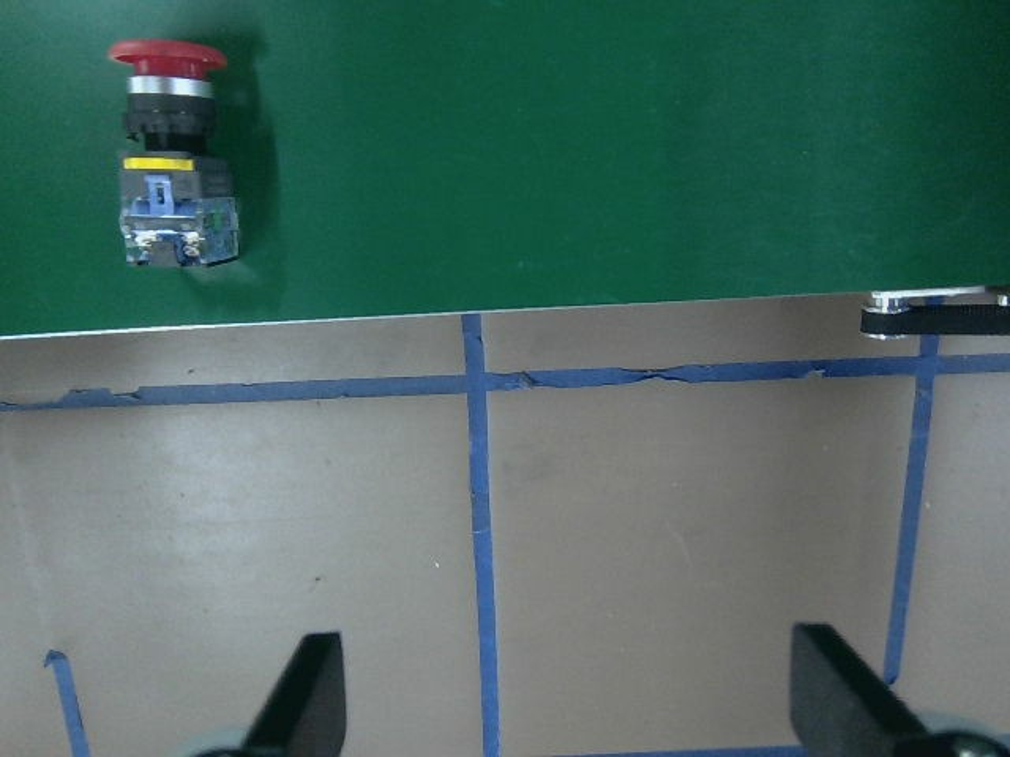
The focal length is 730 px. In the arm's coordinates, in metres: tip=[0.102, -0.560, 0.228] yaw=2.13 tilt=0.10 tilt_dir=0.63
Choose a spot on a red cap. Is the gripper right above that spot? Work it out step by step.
Red cap: at (152, 55)
Going straight down, the gripper lands at: (529, 407)
Gap right in the picture ~ -0.134 m
Gap up in the picture ~ 0.155 m
Picture right, in the arm's axes = (cos(yaw), sin(yaw)) = (cos(2.13), sin(2.13)) = (-0.531, 0.848)
Picture up, in the arm's axes = (-sin(yaw), cos(yaw)) = (-0.848, -0.531)
Move = gap right * picture right + gap up * picture up = -0.134 * (-0.531, 0.848) + 0.155 * (-0.848, -0.531) = (-0.060, -0.196) m
Goal = tip + move = (0.102, -0.560) + (-0.060, -0.196) = (0.042, -0.756) m
Distance to move = sqrt((-0.060)**2 + (-0.196)**2) = 0.205 m
Lined up (within 0.02 m)? 0.205 >= 0.02, so no
